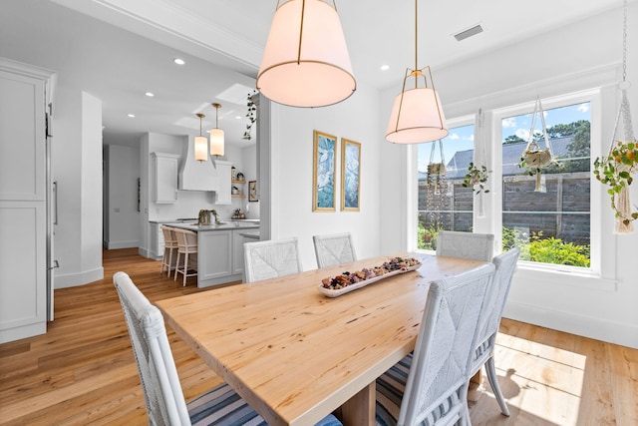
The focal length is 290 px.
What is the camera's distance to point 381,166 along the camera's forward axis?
4.15m

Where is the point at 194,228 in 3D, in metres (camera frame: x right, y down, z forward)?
(-1.81, 0.23, 4.24)

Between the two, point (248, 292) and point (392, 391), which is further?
point (248, 292)

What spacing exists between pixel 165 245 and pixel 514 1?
17.7 ft

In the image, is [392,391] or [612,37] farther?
[612,37]

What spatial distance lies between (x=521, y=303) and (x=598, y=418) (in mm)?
1425

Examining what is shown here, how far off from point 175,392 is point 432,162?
12.1ft

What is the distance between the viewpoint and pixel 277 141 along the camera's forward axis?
2.93m

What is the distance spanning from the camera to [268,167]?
2.89m

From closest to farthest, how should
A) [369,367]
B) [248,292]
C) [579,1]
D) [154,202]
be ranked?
[369,367] < [248,292] < [579,1] < [154,202]

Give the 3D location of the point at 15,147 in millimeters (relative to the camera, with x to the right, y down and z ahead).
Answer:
(-2602, -564, 2486)

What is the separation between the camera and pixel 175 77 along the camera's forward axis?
12.4 ft

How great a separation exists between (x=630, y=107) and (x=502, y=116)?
37.6 inches

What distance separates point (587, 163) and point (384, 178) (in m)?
2.12

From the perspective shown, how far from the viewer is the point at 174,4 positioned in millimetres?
2234

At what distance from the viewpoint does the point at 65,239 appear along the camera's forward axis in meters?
4.11

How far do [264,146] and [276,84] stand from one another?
5.35 feet

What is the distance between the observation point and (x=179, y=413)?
63cm

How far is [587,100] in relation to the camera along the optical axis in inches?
104

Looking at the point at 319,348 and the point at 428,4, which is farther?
the point at 428,4

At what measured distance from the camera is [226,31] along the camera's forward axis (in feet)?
8.36

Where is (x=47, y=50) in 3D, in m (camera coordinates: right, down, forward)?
(-2.88, -1.73, 3.08)

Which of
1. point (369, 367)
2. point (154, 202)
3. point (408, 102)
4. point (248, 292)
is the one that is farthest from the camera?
point (154, 202)
